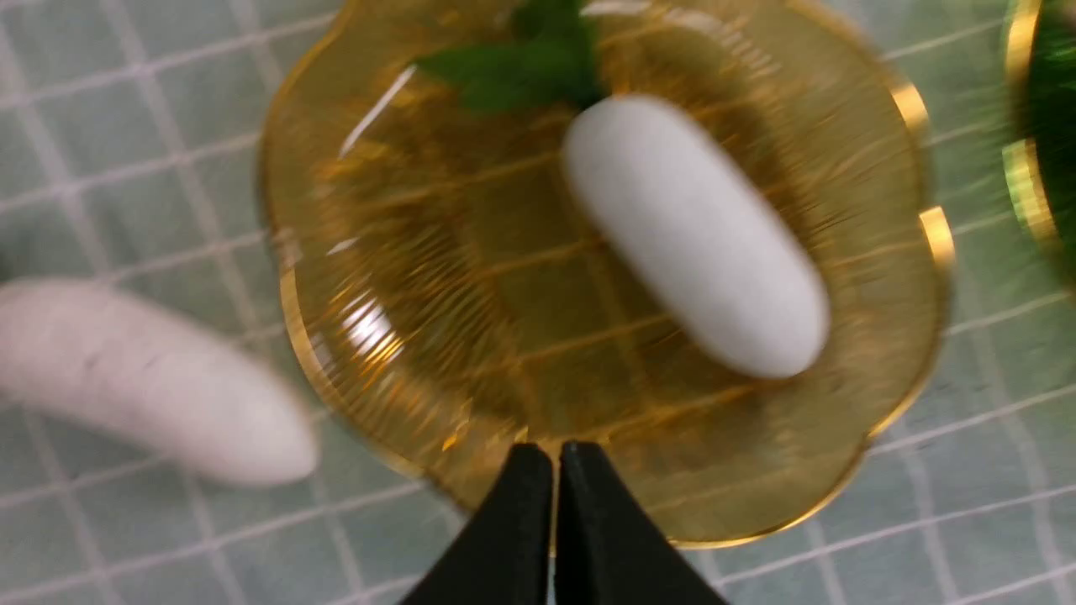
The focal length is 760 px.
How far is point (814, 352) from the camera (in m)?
0.287
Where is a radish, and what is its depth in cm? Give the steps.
Position in the image: (110, 362)
Edge pixels: (132, 442), (181, 318)
Size in the image = sqrt((181 - 132)**2 + (442 - 318)**2) = 133 px
Real size ~ 4.6 cm
Depth = focal length * real size / size in the image = 760 * 4.6 / 133 = 26.3 cm
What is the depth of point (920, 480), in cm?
32.6
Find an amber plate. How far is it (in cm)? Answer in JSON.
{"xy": [483, 334], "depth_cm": 31.4}
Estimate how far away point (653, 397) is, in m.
0.318
